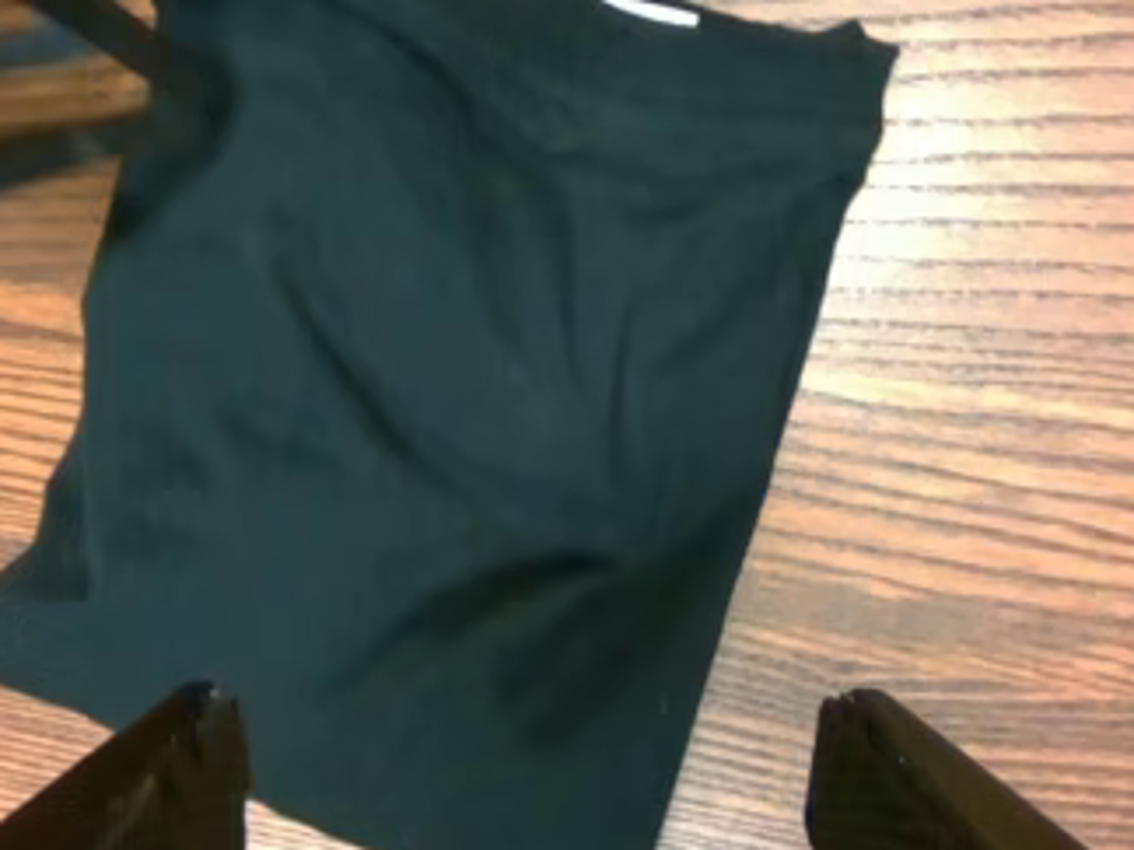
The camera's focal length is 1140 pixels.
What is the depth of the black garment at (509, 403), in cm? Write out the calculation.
Physical size ~ 19.4 cm
Edges: (91, 275), (763, 482)
Size in the image = sqrt((763 - 91)**2 + (482 - 275)**2) = 703 px
Distance = focal length * physical size / size in the image = 1140 * 19.4 / 703 = 31.5 cm
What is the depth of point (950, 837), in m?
0.068
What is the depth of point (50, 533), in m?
0.321
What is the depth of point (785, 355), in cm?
29.2
